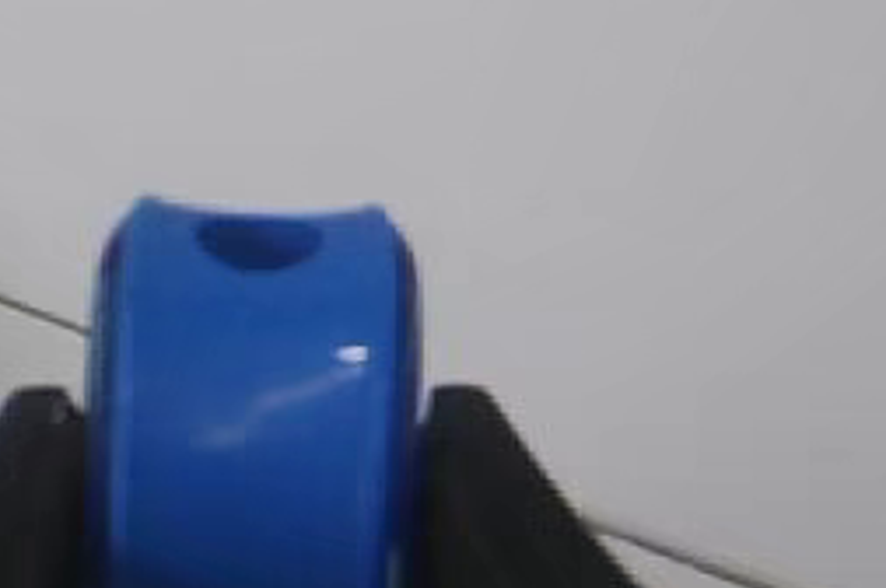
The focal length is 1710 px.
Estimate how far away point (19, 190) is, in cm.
36.5
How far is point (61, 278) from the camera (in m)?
0.35
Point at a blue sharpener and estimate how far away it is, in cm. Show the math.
Position in the image: (250, 337)
Edges: (87, 557), (402, 571)
Apparent size = √((402 - 87)² + (571 - 557)²) = 315 px
Actual size ≈ 1.9 cm
Depth = focal length × actual size / apparent size = 1710 × 1.9 / 315 = 10.3 cm
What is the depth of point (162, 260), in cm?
10.4
